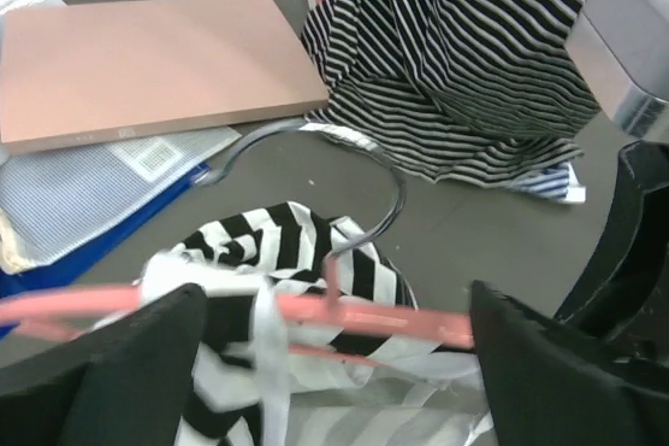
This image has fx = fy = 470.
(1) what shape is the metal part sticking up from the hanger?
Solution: it's a curved hook, a bit like a question mark.
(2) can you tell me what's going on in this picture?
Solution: a gripper's dark fingers are around a pink hanger with black and white striped fabric, with more striped cloth and a flat pinkish-brown object on a grey surface behind it.
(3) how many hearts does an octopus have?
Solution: an octopus has three hearts.
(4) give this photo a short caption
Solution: robot gripper with a pink clothes hanger
(5) The gripper needs to line up with the brown board at (x=144, y=64); what side-to-side move does that take in millimetres? Positive means right.
Solution: -198
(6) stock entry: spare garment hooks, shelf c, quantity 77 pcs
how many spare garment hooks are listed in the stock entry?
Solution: 77 pcs
